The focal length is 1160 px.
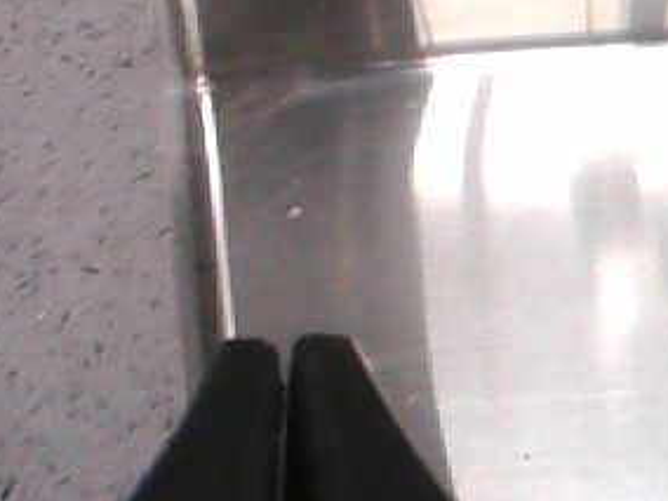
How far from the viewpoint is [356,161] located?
511 mm

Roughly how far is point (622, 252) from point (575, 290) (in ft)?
0.093

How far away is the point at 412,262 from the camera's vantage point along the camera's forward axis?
1.648 feet

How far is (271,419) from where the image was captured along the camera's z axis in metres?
0.101

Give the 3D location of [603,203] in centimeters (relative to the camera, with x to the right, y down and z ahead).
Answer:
(11.7, -2.1, 52.2)

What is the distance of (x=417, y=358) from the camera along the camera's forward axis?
493mm

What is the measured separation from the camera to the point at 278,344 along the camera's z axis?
0.498 metres

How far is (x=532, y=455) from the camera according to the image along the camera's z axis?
47.7 centimetres

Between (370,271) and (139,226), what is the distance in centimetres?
22.7

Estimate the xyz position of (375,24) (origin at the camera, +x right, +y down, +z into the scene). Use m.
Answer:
(0.019, -0.101, 0.515)

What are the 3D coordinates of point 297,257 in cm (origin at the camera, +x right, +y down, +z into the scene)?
(-1.5, 0.3, 49.1)

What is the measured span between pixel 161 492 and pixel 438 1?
44.7 cm

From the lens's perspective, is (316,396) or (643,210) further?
(643,210)

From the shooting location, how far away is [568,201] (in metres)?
0.521

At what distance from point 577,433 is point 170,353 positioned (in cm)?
25.4

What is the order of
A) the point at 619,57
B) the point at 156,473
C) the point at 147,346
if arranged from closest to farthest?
the point at 156,473
the point at 147,346
the point at 619,57

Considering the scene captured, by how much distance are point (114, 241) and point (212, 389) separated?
7.22 inches

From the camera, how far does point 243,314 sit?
484 mm

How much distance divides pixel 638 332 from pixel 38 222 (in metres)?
0.300

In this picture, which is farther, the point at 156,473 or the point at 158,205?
the point at 158,205

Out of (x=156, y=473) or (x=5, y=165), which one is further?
(x=5, y=165)

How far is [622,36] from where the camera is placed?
1.784 feet

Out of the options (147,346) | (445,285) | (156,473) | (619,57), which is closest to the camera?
(156,473)
